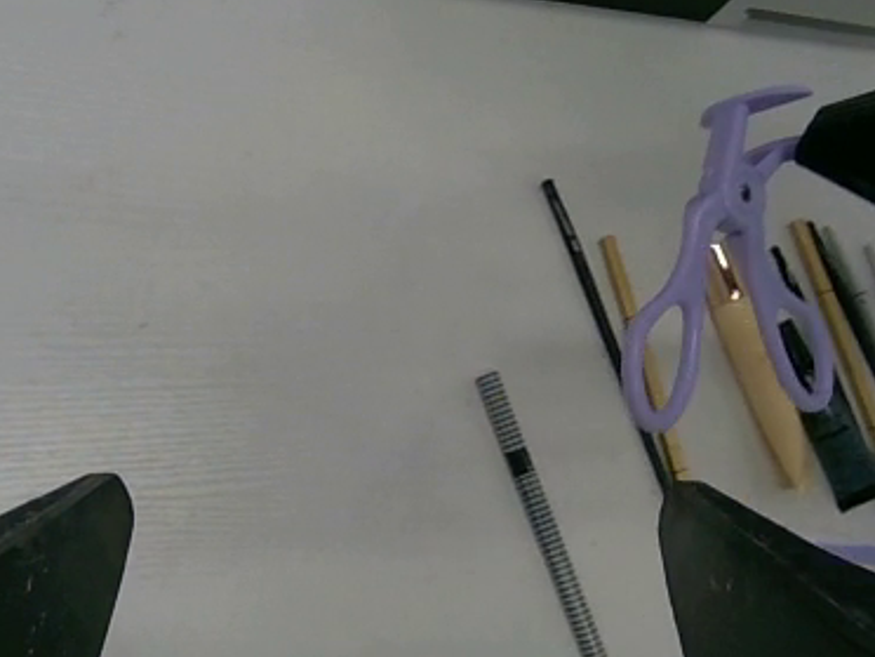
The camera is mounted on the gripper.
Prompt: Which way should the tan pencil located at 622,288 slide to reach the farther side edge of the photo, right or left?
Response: left

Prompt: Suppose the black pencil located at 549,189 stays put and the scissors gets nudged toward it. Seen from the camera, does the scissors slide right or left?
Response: left

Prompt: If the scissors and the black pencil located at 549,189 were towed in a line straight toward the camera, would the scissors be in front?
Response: yes

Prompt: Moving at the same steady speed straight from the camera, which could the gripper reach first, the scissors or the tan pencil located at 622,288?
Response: the scissors

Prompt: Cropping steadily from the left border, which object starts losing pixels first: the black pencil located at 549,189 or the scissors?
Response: the black pencil

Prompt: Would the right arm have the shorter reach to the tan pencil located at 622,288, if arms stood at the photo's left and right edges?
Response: yes

